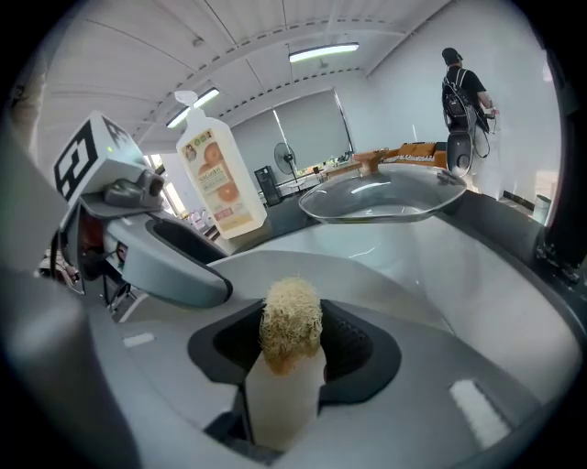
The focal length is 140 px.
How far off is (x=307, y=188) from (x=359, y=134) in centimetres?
200.0

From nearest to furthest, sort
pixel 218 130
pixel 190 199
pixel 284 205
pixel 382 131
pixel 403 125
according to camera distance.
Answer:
pixel 218 130
pixel 284 205
pixel 403 125
pixel 382 131
pixel 190 199

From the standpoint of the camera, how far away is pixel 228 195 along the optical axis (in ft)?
0.721

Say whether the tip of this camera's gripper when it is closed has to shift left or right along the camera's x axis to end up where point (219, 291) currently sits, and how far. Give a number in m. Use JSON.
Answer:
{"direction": "left", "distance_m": 0.049}

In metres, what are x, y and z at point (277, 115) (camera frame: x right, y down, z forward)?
(-0.511, -3.011, 2.945)

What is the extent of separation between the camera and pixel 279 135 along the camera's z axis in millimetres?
3186

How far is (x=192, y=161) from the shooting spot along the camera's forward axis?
189 millimetres

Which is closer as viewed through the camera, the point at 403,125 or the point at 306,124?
the point at 403,125

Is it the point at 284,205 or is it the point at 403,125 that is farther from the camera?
the point at 403,125

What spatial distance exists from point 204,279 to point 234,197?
175mm

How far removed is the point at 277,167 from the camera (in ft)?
11.798

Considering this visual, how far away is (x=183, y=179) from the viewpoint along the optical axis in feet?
11.453

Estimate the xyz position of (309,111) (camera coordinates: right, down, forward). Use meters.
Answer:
(0.315, -3.075, 2.853)

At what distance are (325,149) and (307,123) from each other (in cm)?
83.2

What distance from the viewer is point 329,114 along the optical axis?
2849 mm

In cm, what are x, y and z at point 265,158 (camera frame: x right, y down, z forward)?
(-87.1, -203.5, 349.2)

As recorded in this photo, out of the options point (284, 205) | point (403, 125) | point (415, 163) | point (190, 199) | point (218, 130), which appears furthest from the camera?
point (190, 199)

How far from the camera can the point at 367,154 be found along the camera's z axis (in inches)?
7.87

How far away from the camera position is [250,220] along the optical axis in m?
0.243

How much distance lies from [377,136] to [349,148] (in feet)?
2.719

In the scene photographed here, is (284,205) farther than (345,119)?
No

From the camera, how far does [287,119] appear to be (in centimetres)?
298.5

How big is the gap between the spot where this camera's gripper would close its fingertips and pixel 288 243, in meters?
0.117

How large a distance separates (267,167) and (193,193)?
103.95 inches

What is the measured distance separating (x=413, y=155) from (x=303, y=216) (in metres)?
3.167

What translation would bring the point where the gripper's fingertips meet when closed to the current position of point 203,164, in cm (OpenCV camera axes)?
(-15.1, -16.7, 8.7)
